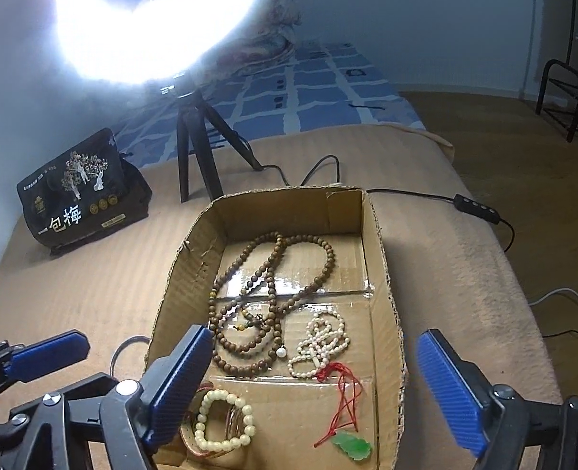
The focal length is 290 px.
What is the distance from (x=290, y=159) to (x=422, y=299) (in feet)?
0.98

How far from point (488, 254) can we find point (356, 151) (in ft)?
0.83

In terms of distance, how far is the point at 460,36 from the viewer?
3.767 feet

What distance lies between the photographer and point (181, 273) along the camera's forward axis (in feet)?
0.84

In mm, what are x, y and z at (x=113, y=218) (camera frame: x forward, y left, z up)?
(404, 278, 28)

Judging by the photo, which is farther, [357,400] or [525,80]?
[525,80]

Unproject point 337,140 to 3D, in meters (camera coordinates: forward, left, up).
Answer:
(0.472, -0.079, 0.160)

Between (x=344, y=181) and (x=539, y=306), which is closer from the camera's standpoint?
(x=344, y=181)

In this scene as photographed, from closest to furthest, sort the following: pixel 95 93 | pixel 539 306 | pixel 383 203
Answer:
pixel 383 203 → pixel 539 306 → pixel 95 93

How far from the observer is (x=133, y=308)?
0.31 m

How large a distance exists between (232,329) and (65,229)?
36.1cm

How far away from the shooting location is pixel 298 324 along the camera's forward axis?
25.4 centimetres

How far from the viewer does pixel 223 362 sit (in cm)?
23.6

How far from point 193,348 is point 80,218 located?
42.3 centimetres

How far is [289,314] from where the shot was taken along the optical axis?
0.26 metres

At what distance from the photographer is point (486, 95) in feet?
4.47

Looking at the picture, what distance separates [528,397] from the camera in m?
0.16
